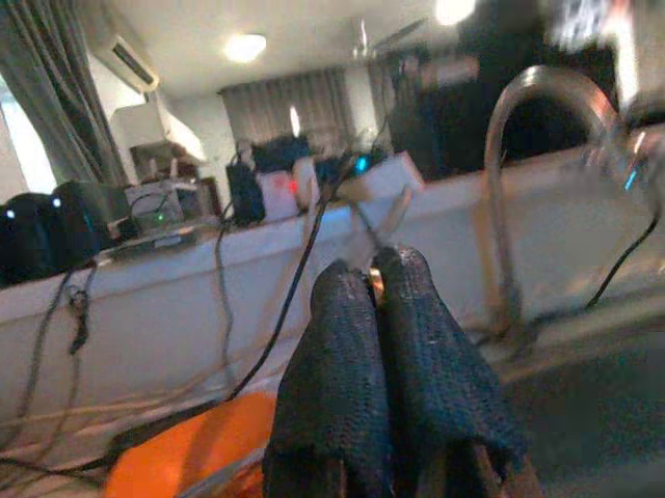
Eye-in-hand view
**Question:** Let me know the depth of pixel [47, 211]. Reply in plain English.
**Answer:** 51.8 centimeters or so.

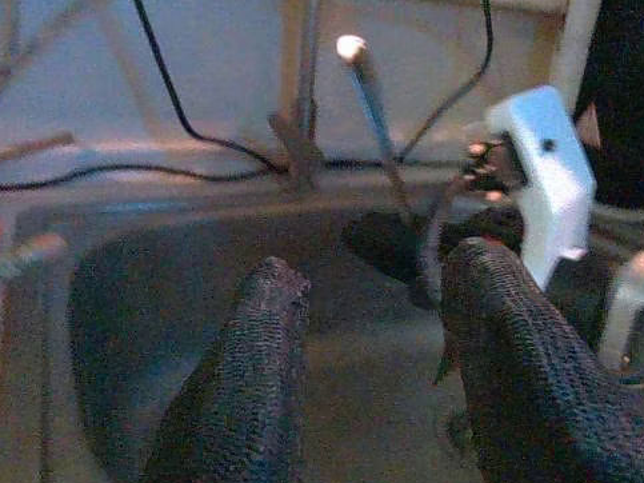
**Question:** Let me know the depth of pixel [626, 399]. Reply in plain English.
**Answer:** 6.1 centimeters or so.

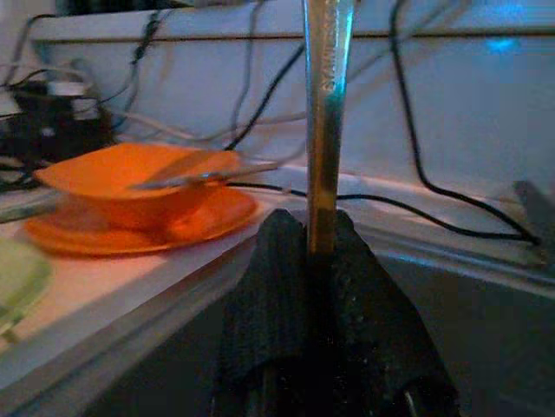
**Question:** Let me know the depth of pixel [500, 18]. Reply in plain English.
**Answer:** 30.0 centimeters or so.

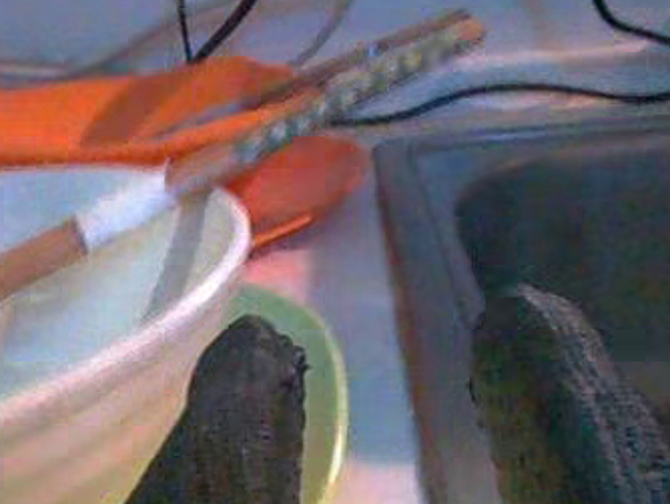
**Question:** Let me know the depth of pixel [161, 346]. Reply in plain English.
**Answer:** 12.1 centimeters or so.

